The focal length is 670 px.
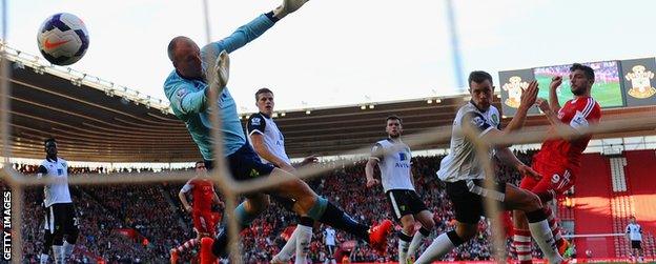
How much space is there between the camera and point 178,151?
837 inches

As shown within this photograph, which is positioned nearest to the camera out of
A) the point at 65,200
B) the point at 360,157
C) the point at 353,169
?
the point at 360,157

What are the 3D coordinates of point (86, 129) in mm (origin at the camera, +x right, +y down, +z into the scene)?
(-6682, -58, 18672)

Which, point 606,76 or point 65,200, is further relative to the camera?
point 606,76

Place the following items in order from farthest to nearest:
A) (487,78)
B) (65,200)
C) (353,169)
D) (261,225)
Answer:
(353,169)
(261,225)
(65,200)
(487,78)

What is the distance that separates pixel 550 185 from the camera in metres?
4.42

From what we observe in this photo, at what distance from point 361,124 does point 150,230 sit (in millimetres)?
6855

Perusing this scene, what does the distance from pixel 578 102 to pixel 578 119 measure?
0.20 metres

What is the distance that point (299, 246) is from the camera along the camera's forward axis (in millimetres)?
5375

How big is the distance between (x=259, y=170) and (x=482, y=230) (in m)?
12.7

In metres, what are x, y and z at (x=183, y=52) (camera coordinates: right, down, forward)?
(-0.79, -0.44, 3.69)

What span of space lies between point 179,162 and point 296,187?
18809mm

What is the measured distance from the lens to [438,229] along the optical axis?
1778cm

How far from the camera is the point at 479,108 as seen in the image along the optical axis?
3.78 meters

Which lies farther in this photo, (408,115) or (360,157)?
(408,115)

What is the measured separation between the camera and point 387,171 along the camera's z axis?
6.16 meters

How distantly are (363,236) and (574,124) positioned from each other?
1585 millimetres

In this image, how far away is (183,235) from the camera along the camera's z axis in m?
18.5

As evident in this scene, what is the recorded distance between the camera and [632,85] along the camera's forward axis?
1828 cm

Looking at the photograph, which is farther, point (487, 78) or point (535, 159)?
point (535, 159)

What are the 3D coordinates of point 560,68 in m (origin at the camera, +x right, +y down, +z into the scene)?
(6.40, -1.73, 18.53)

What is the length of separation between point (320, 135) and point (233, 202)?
17793mm

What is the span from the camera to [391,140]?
19.8 ft
